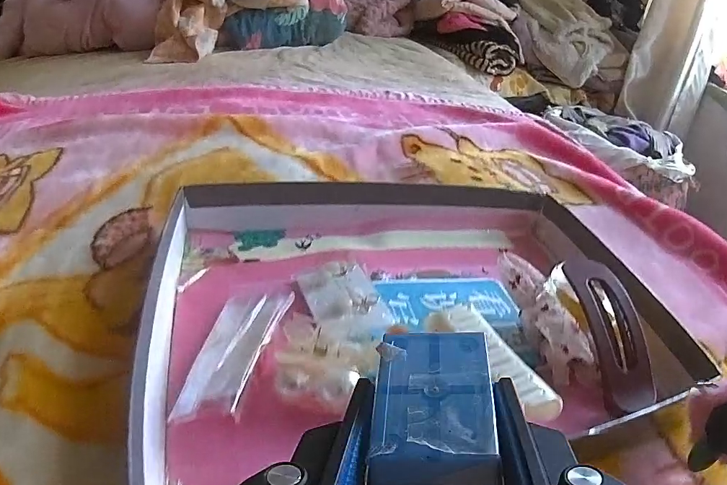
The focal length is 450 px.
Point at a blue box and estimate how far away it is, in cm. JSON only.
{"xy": [432, 404], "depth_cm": 10.1}
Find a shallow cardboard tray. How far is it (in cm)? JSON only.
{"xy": [161, 266], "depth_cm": 21.1}
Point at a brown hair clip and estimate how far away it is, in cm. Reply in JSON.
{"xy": [612, 332], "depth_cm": 23.7}
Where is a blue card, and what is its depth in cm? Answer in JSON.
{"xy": [432, 295], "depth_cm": 28.4}
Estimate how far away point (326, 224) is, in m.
0.32
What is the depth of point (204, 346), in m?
0.20
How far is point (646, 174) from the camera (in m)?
1.20
